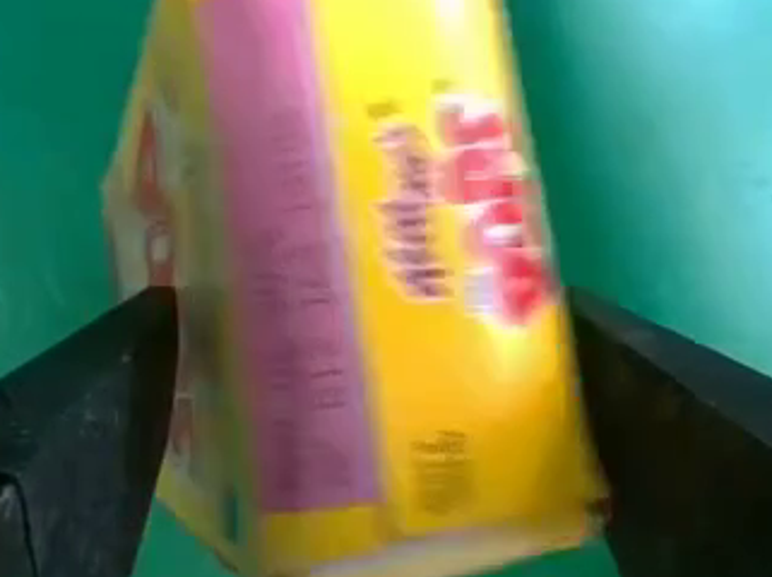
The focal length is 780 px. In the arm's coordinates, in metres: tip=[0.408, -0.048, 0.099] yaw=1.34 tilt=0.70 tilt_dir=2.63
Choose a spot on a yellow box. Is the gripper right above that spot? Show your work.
Yellow box: at (347, 248)
Going straight down, the gripper lands at: (381, 326)
Offset right in the image ≈ -0.012 m
Offset up in the image ≈ 0.003 m
Image right, in the arm's axes = (cos(yaw), sin(yaw)) = (cos(1.34), sin(1.34)) = (0.229, 0.973)
Image up, in the arm's axes = (-sin(yaw), cos(yaw)) = (-0.973, 0.229)
Move = offset right × image right + offset up × image up = -0.012 × (0.229, 0.973) + 0.003 × (-0.973, 0.229) = (-0.006, -0.011) m
Goal = tip + move = (0.408, -0.048) + (-0.006, -0.011) = (0.402, -0.059) m
Length of the move = √((-0.006)² + (-0.011)²) = 0.013 m
Lined up (within 0.02 m)? 0.013 < 0.02, so yes
